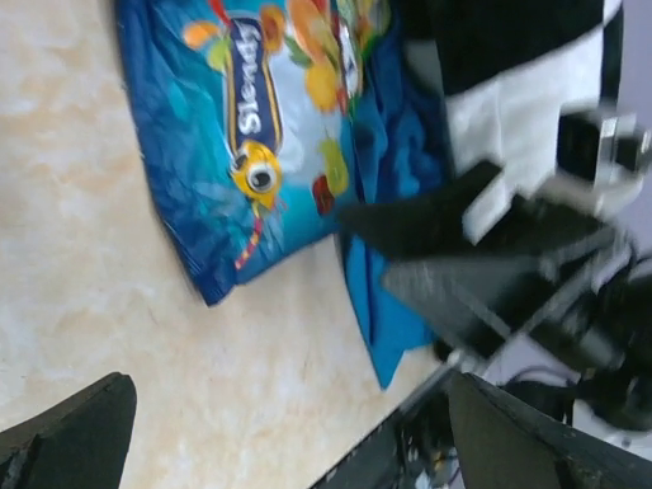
Operator: Which is closer to the gripper's jaws: the plain blue cloth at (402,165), or the blue candy bag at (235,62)?
Robot: blue candy bag
